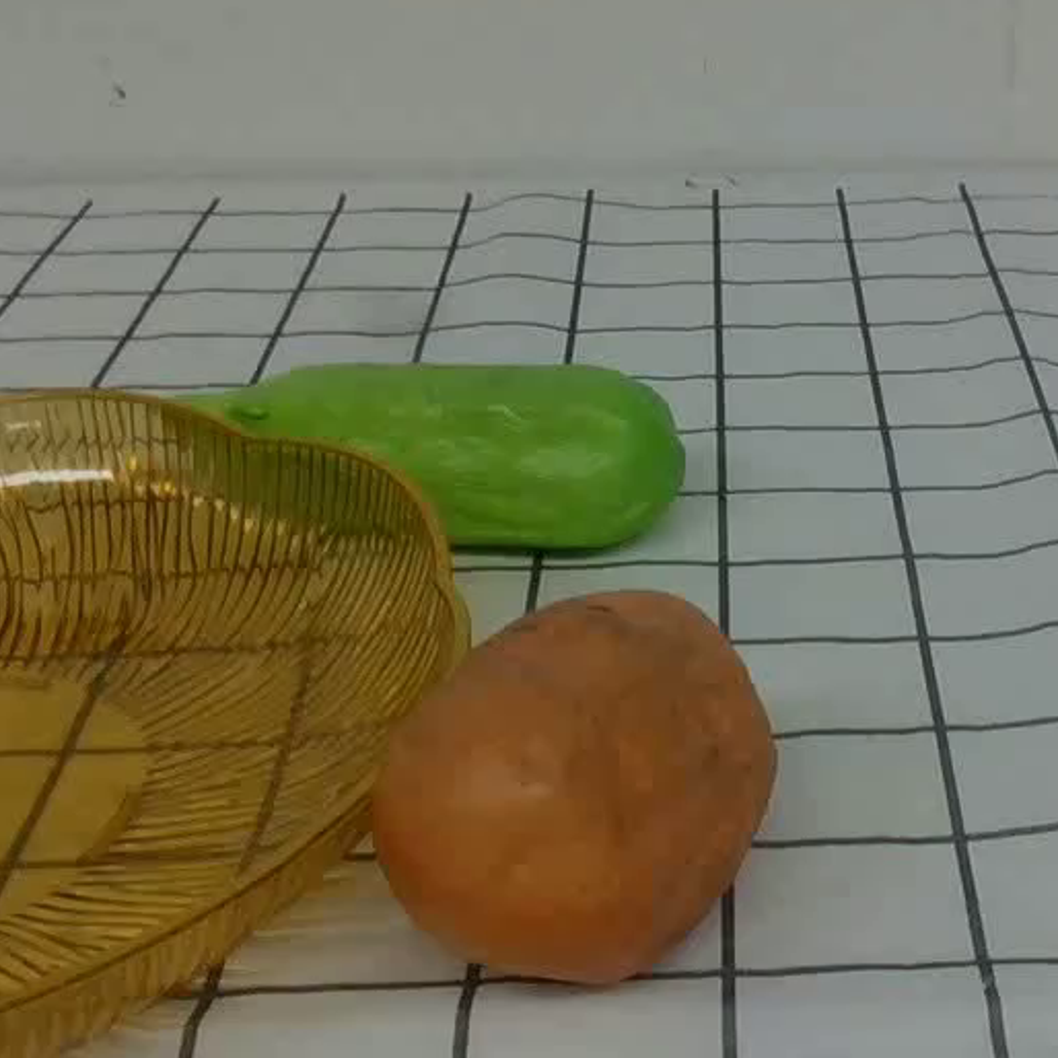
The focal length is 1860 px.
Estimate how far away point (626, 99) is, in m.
0.726
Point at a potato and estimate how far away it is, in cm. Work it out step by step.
Position in the image: (581, 760)
Endpoints: (458, 667), (704, 913)
Apparent size = sqrt((704 - 458)^2 + (913 - 667)^2) = 348 px
Actual size ≈ 6.1 cm
Distance = focal length * actual size / apparent size = 1860 * 6.1 / 348 = 32.6 cm
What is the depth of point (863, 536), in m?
0.492
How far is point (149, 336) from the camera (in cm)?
60.9
